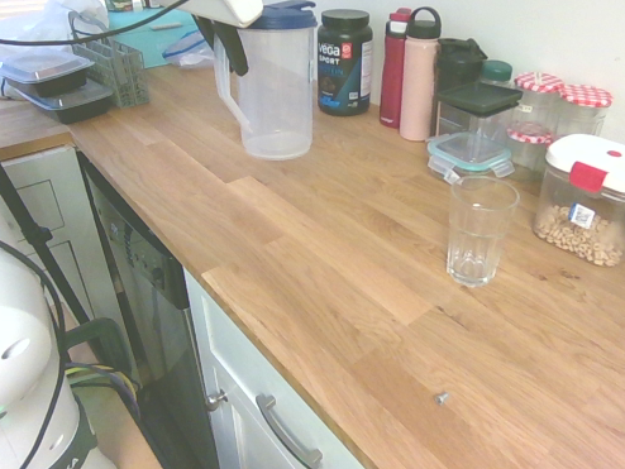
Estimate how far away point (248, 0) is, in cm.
55.4
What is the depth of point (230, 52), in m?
0.657
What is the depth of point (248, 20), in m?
0.565
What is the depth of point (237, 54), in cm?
66.8
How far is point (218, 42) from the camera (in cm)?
65.0
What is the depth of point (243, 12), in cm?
55.4
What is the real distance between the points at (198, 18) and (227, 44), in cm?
5.0
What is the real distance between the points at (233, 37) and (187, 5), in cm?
6.6
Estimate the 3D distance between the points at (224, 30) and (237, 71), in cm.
6.5
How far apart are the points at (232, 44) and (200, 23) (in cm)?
4.9
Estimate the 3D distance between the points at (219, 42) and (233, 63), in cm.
3.5
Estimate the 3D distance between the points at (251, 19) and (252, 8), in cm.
1.3
